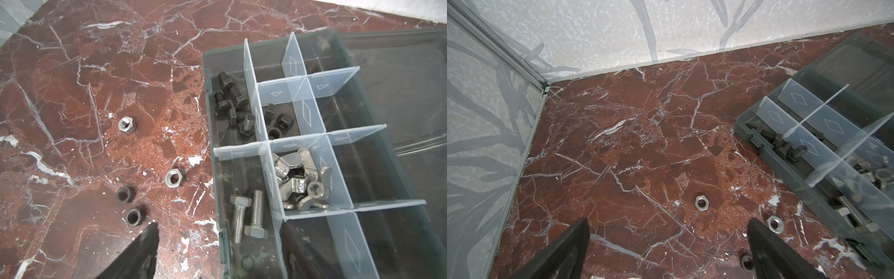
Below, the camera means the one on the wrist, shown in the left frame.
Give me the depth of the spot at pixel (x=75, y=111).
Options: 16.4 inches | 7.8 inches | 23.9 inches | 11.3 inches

11.3 inches

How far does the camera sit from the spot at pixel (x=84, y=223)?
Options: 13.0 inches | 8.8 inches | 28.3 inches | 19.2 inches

8.8 inches

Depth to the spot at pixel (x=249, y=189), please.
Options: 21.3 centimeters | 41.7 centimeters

21.3 centimeters

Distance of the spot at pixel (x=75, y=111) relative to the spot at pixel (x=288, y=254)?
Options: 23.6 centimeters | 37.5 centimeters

37.5 centimeters

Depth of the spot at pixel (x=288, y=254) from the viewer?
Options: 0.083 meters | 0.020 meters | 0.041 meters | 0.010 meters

0.083 meters

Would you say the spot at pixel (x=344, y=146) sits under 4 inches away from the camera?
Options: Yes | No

No

